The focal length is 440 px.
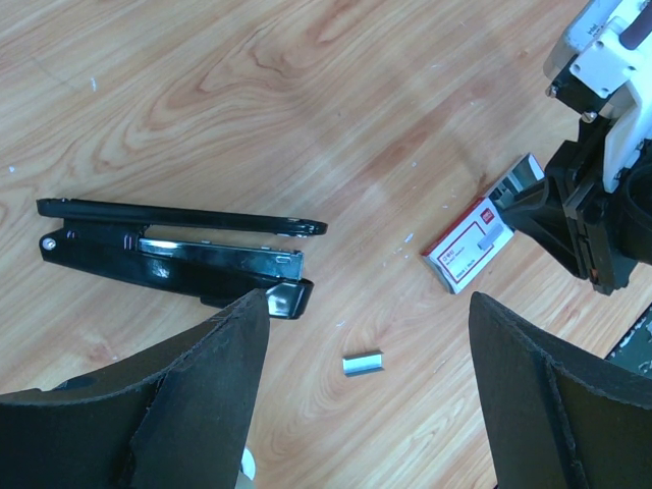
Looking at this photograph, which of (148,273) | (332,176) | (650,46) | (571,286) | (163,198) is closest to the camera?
(650,46)

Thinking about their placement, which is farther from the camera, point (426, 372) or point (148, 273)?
point (426, 372)

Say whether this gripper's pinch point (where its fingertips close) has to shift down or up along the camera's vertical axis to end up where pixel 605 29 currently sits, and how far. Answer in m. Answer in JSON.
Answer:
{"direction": "up", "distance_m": 0.103}

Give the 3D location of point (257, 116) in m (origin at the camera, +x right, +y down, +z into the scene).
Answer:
(-0.043, -0.082, 0.290)

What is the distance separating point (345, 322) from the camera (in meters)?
0.31

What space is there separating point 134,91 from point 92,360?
0.16 metres

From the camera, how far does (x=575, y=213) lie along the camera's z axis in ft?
0.65

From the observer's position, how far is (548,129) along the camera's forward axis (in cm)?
34.7

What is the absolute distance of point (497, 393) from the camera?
110 mm

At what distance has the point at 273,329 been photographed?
0.30 meters

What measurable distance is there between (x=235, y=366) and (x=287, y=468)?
0.23 meters

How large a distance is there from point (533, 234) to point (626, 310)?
163mm

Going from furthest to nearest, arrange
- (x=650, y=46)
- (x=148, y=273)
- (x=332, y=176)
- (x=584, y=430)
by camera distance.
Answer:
1. (x=332, y=176)
2. (x=148, y=273)
3. (x=650, y=46)
4. (x=584, y=430)

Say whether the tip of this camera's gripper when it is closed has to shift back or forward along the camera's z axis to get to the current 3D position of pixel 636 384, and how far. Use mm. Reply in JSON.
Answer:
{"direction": "back", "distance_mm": 78}

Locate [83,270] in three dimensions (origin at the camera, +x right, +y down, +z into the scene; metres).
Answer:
(-0.129, 0.014, 0.249)

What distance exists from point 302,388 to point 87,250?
158 mm

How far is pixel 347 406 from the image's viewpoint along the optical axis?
12.36 inches

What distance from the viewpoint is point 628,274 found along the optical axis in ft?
0.77

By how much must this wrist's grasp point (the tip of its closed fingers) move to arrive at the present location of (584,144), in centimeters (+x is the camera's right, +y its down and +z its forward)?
(11.6, -7.0, 6.2)

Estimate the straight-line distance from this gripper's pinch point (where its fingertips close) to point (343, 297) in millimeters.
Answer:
163

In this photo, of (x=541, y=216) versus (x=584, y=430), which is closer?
(x=584, y=430)

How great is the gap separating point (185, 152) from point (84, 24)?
87 millimetres

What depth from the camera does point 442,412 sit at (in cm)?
33.4

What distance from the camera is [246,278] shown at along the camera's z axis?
26.8cm

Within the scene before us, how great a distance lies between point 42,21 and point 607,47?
0.29 m

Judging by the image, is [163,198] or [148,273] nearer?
[148,273]

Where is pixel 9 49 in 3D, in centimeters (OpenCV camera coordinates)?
(-17.1, -10.6, 25.7)
